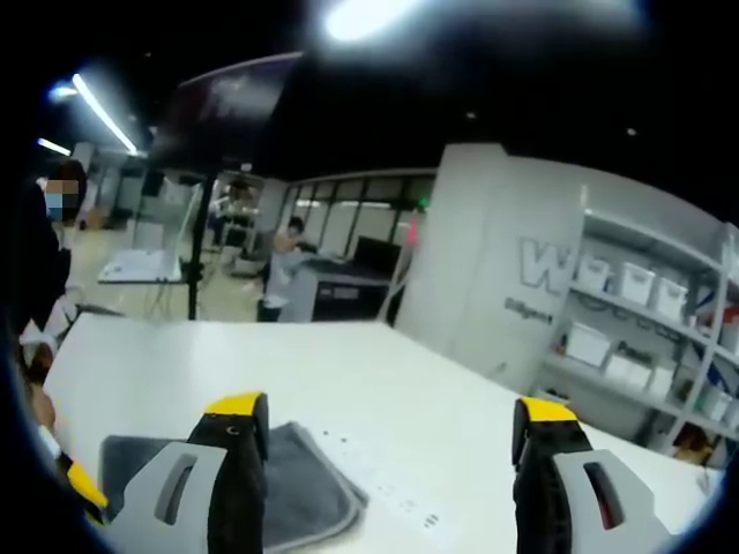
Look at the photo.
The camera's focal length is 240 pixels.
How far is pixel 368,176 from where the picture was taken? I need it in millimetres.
It's 4342 millimetres away.

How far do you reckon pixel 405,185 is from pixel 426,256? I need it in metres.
roughly 1.737 metres

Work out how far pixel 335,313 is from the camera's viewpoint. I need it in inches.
About 95.4 inches from the camera.

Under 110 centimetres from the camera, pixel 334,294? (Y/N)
N.

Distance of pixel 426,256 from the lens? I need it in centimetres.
Roughly 273.5 centimetres from the viewpoint.

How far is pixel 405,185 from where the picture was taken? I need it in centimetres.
380.4 centimetres.

